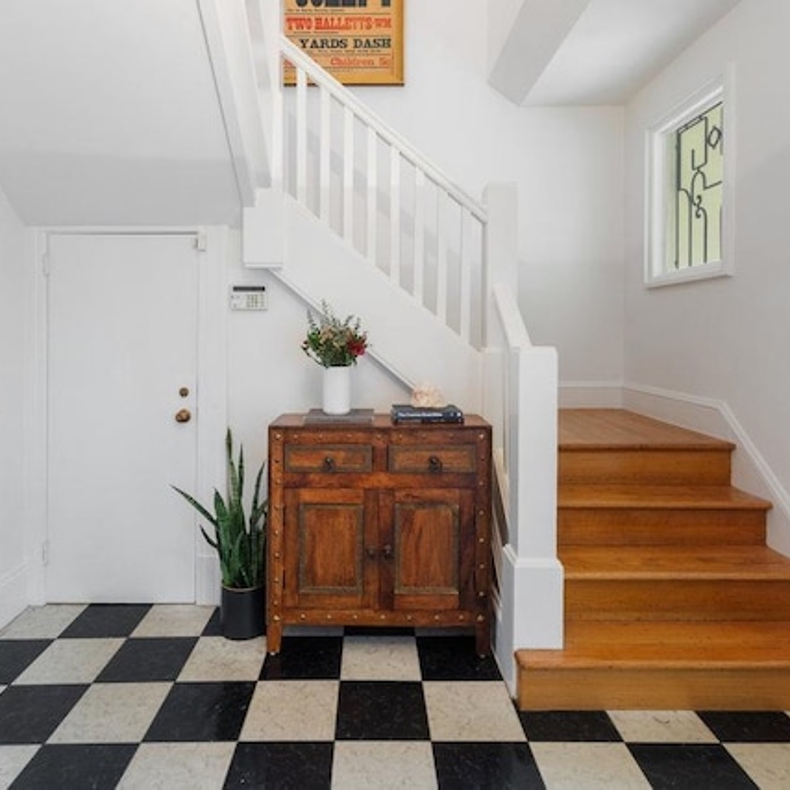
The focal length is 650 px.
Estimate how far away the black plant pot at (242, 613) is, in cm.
268.8
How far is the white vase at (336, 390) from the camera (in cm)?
278.7
